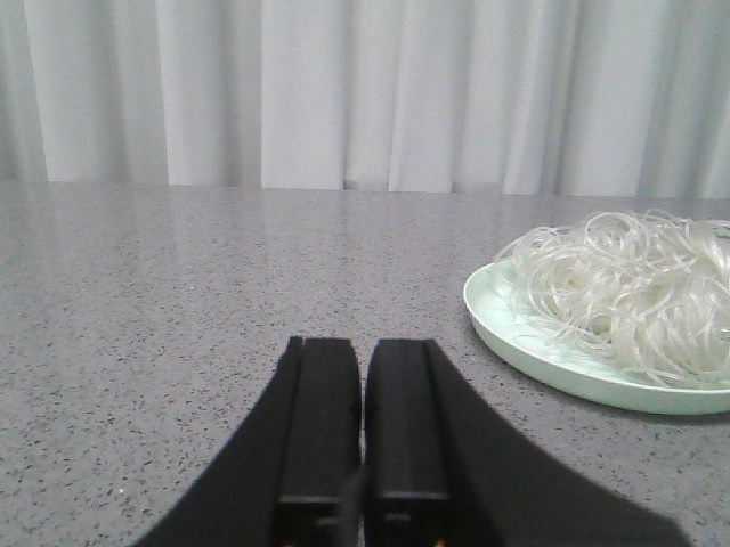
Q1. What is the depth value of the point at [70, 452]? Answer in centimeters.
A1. Close to 24.1 cm.

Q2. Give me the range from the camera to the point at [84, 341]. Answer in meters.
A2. Approximately 0.332 m.

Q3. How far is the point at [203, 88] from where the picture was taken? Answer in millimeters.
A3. I'd estimate 692 mm.

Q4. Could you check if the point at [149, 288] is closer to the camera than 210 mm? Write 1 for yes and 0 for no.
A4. 0

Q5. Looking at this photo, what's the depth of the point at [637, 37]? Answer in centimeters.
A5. Maybe 66.1 cm.

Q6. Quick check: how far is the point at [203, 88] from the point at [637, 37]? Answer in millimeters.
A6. My estimate is 521 mm.

